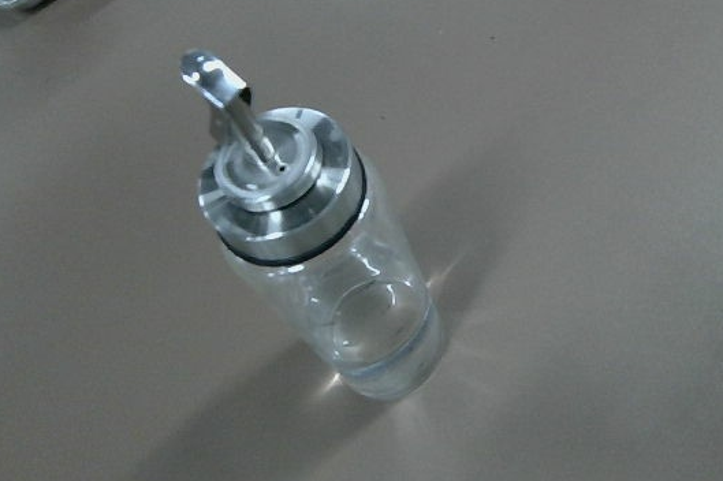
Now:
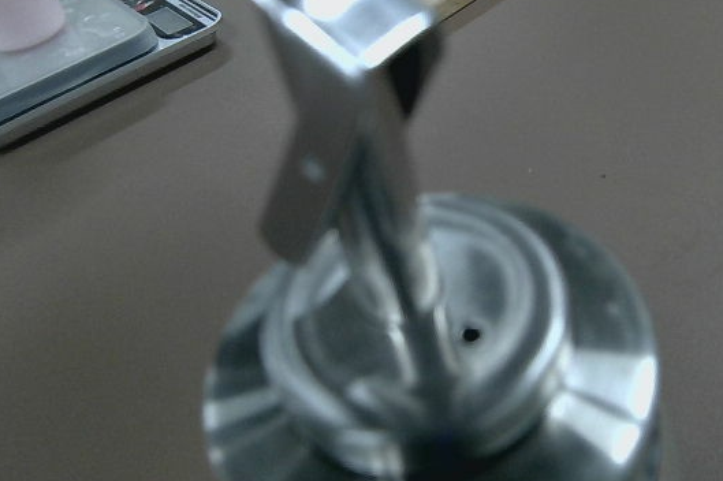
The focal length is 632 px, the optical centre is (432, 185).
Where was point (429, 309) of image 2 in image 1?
[270, 157]
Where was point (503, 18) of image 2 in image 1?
out of view
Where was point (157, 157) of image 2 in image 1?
[158, 17]
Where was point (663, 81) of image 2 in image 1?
out of view
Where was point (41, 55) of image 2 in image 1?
out of view
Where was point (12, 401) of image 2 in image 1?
[86, 199]
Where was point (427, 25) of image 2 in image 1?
[243, 85]
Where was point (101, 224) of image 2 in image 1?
[124, 74]
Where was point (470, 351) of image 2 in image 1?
[282, 171]
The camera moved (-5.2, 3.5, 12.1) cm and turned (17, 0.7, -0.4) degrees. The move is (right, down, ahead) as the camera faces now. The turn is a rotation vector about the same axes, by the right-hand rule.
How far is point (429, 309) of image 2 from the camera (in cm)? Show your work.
Match in image 1: (270, 157)
Lens distortion: small
With the camera's turn undone = (270, 157) rotated by (-17, -0.7, 0.4) degrees = (256, 347)
Disparity in x = 256 - 429 = -173 px
Pixels from centre = 256 - 432 = -176 px
Depth = (focal length * move right - pixels from centre * move ahead) / disparity = (632 * (-5.2) - (-176) * 12.1) / (-173) = (-3286.4 - (-2129.6)) / (-173) = -1156.8 / (-173) = 6.7 cm
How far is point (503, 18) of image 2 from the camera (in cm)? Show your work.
Match in image 1: out of view, so can't triangulate
Depth: about 46.5 cm
